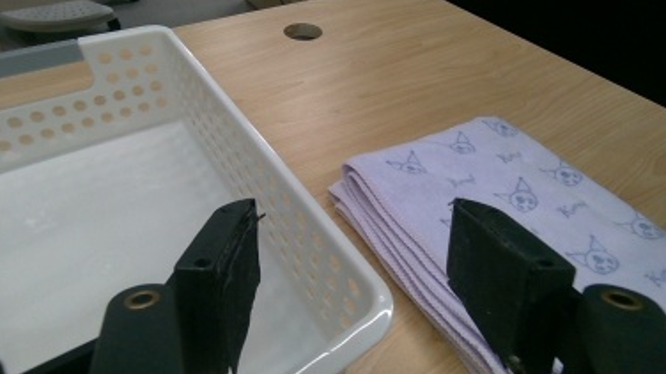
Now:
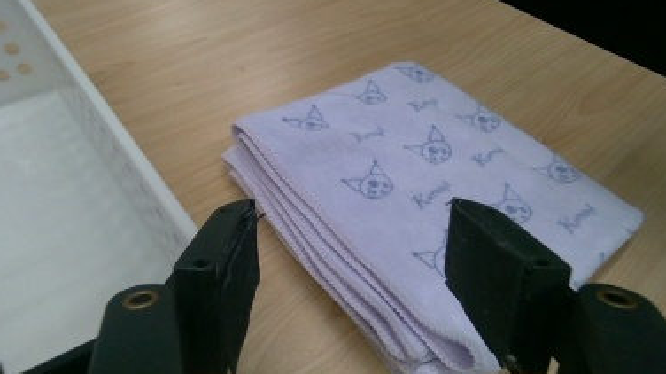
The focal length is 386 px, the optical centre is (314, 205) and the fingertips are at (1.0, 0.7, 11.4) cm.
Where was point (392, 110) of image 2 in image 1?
[481, 161]
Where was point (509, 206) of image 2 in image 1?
[595, 256]
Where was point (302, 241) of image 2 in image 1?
[408, 271]
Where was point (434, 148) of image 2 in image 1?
[521, 197]
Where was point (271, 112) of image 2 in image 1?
[376, 154]
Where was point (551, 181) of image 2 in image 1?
[636, 237]
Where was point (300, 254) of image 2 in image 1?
[406, 282]
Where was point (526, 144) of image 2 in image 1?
[609, 200]
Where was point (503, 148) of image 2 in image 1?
[587, 202]
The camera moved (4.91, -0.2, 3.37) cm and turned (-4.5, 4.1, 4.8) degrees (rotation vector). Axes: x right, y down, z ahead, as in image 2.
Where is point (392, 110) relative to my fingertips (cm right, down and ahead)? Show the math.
Match in image 1: (481, 161)
Lens distortion: small
Corrected for the turn = (481, 161) rotated by (4.5, -4.1, -4.8) degrees = (446, 119)
Shift in x = 446 - 392 = 54 px
Pixels from centre = 446 - 314 = 132 px
Depth = (focal length * move right - pixels from centre * move ahead) / shift = (386 * 4.91 - 132 * 3.37) / 54 = (1895.26 - 444.84) / 54 = 1450.42 / 54 = 26.9 cm
Right of the camera = (x - centre x) * depth / focal length = (392 - 314) * 26.9 / 386 = 5.4 cm
Down from the camera = (y - centre y) * depth / focal length = (110 - 205) * 26.9 / 386 = -6.6 cm
From the fingertips = (right, down, depth) - fingertips = (5.4, -6.6, 26.9) - (1.0, 0.7, 11.4) = (4.4, -7.3, 15.5) cm
Between the fingers? no
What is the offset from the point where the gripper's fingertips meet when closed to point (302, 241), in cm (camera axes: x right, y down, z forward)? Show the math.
Match in image 1: (408, 271)
Lens distortion: small
Corrected for the turn = (408, 271) rotated by (4.5, -4.1, -4.8) degrees = (382, 233)
Shift in x = 382 - 302 = 80 px
Pixels from centre = 382 - 314 = 68 px
Depth = (focal length * move right - pixels from centre * move ahead) / shift = (386 * 4.91 - 68 * 3.37) / 80 = (1895.26 - 229.16) / 80 = 1666.1 / 80 = 20.8 cm
Right of the camera = (x - centre x) * depth / focal length = (302 - 314) * 20.8 / 386 = -0.6 cm
Down from the camera = (y - centre y) * depth / focal length = (241 - 205) * 20.8 / 386 = 1.9 cm
From the fingertips = (right, down, depth) - fingertips = (-0.6, 1.9, 20.8) - (1.0, 0.7, 11.4) = (-1.6, 1.2, 9.4) cm
Between the fingers? no
